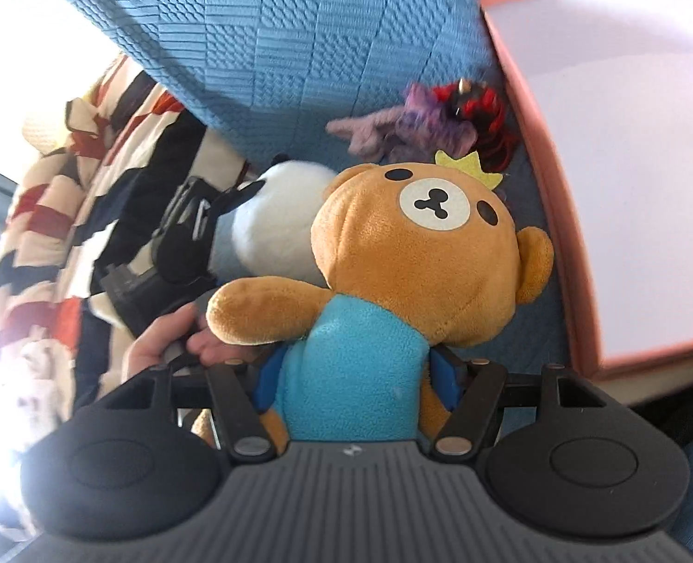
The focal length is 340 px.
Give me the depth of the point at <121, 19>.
9.0 inches
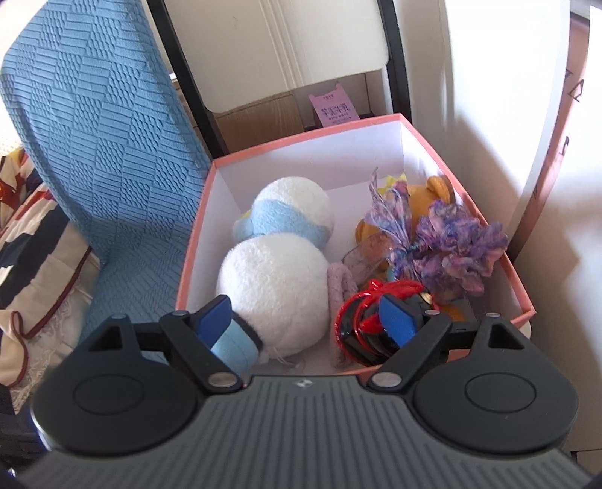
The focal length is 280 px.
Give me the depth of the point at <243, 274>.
9.5 inches
